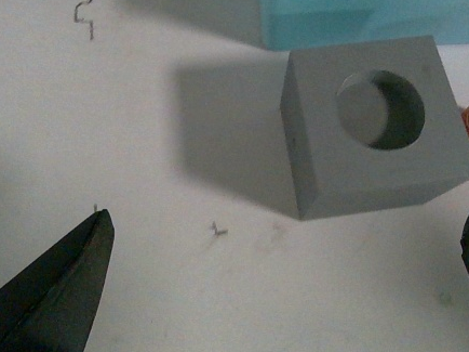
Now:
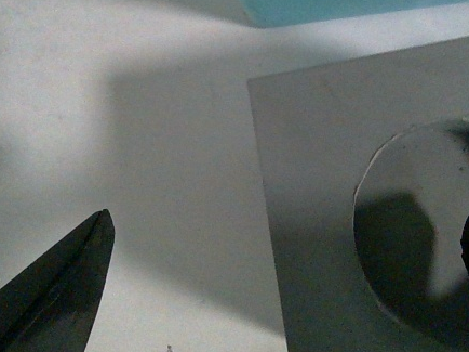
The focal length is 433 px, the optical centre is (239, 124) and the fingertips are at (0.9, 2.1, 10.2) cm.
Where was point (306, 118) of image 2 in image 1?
[316, 64]
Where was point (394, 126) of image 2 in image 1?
[351, 69]
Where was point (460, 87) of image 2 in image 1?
[376, 58]
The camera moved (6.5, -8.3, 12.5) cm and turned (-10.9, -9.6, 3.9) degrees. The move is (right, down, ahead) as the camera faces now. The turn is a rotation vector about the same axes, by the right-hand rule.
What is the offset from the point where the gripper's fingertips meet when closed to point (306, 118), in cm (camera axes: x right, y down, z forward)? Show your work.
In image 1: (316, 64)
Lens distortion: small
Corrected for the turn = (316, 64) rotated by (10.9, 9.6, -3.9) degrees = (392, -37)
Shift in y = -37 - 118 = -155 px
Pixels from centre = -37 - 124 = -161 px
Depth = (focal length × move down - pixels from centre × move ahead) / shift = (433 × (-8.3) - (-161) × 12.5) / (-155) = (-3593.9 - (-2012.5)) / (-155) = -1581.4 / (-155) = 10.2 cm
Right of the camera = (x - centre x) × depth / focal length = (306 - 239) × 10.2 / 433 = 1.6 cm
Down from the camera = (y - centre y) × depth / focal length = (118 - 124) × 10.2 / 433 = -0.1 cm
Offset = (right, down, depth) - fingertips = (1.6, -0.1, 10.2) - (0.9, 2.1, 10.2) = (0.7, -2.2, 0.0) cm
Would closing now pinch that exact spot? no
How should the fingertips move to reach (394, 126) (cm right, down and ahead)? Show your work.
In image 1: (351, 69)
Lens distortion: small
Corrected for the turn = (351, 69) rotated by (10.9, 9.6, -3.9) degrees = (433, -35)
Shift in y = -35 - 126 = -161 px
Pixels from centre = -35 - 124 = -159 px
Depth = (focal length × move down - pixels from centre × move ahead) / shift = (433 × (-8.3) - (-159) × 12.5) / (-161) = (-3593.9 - (-1987.5)) / (-161) = -1606.4 / (-161) = 10.0 cm
Right of the camera = (x - centre x) × depth / focal length = (394 - 239) × 10.0 / 433 = 3.6 cm
Down from the camera = (y - centre y) × depth / focal length = (126 - 124) × 10.0 / 433 = 0.0 cm
Offset = (right, down, depth) - fingertips = (3.6, 0.0, 10.0) - (0.9, 2.1, 10.2) = (2.7, -2.1, -0.2) cm
Would closing now pinch that exact spot? no
